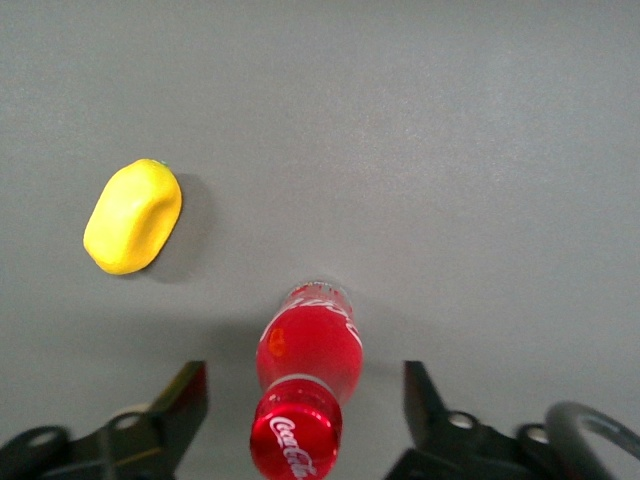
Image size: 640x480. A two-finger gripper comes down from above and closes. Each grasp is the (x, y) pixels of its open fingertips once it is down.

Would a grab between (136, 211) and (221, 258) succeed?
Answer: No

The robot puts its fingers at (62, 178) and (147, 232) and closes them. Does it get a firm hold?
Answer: No

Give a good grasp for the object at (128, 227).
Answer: [[100, 192], [187, 243]]

